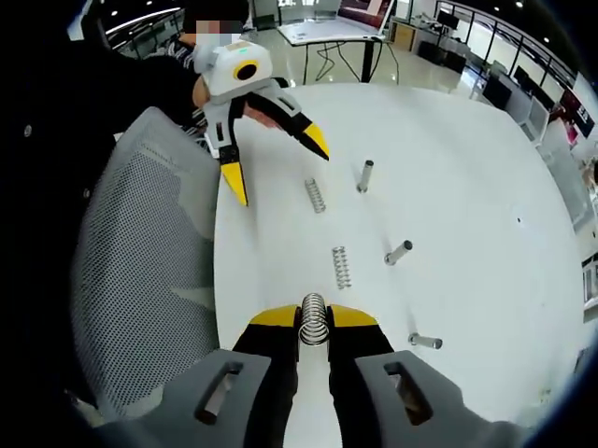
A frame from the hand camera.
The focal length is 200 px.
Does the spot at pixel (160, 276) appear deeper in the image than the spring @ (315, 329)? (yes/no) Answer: yes
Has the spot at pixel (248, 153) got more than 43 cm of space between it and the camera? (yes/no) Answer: no
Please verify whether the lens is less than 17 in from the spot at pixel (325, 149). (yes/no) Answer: yes
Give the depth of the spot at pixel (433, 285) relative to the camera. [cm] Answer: approx. 21.3 cm
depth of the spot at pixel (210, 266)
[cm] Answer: approx. 27.3 cm
